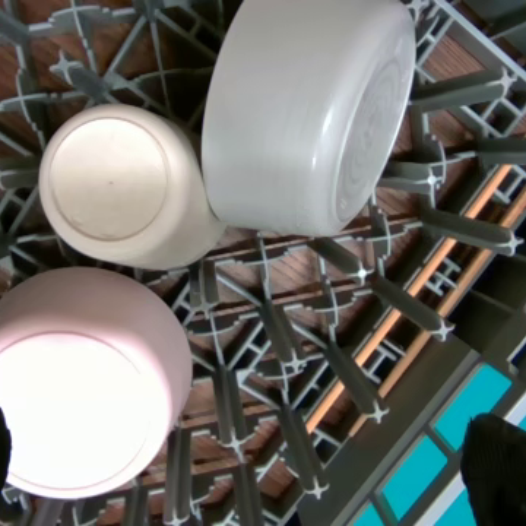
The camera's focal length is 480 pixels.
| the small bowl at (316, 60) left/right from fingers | 2.7cm right |
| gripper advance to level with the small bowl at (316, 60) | 10.3cm |
